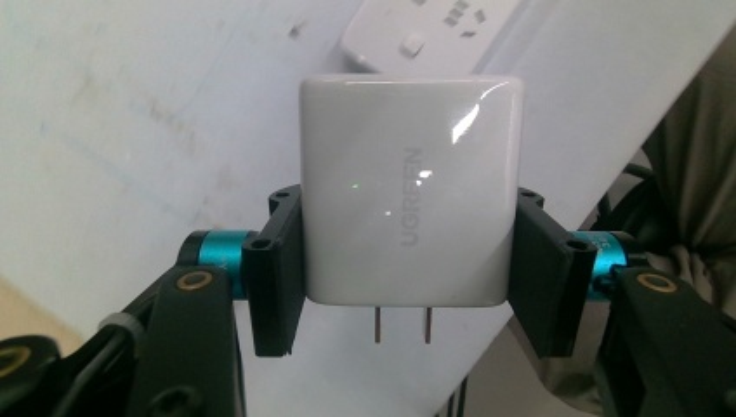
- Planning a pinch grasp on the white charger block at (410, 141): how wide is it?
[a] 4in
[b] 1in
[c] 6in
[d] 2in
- d
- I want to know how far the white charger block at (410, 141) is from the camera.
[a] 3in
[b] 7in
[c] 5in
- a
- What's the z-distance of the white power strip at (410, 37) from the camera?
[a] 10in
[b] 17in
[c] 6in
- a
